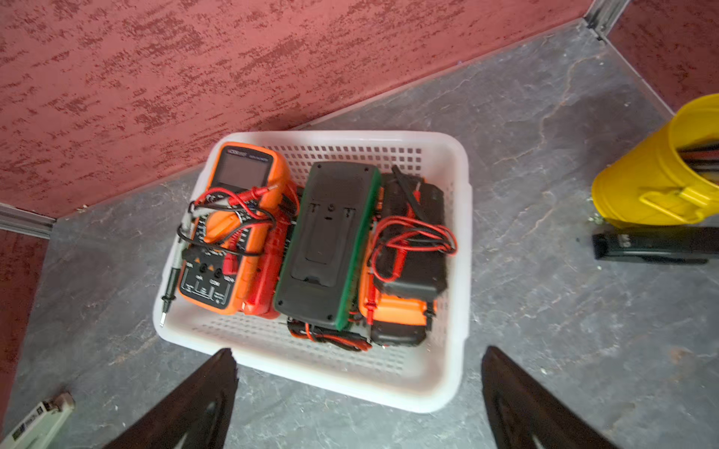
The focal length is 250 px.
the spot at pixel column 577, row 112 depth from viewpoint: 370 mm.
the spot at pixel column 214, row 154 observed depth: 365 mm.
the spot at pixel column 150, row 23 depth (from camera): 313 mm.
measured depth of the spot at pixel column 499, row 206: 354 mm.
